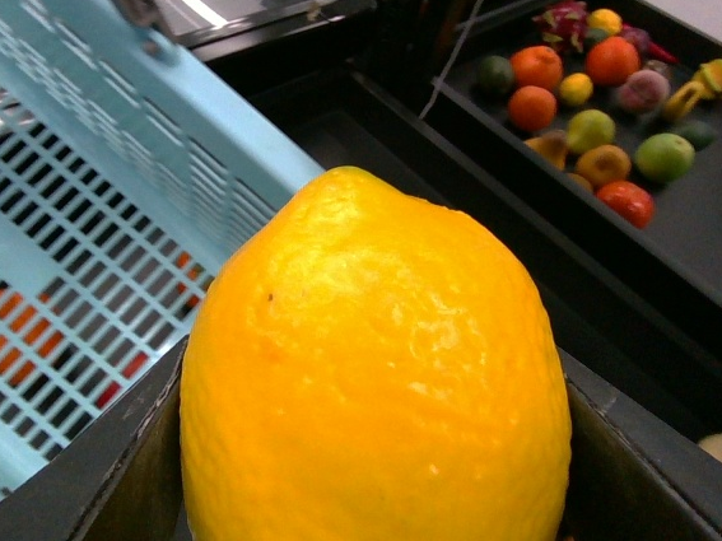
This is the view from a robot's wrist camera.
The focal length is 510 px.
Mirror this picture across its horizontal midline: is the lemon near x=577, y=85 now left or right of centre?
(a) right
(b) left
a
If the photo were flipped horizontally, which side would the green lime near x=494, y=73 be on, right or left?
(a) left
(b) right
a
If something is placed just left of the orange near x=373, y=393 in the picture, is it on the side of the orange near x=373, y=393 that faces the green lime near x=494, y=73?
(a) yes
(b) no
b
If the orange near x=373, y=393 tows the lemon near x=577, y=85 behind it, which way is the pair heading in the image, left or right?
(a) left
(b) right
a
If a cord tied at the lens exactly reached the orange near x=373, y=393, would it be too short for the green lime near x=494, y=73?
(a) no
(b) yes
b
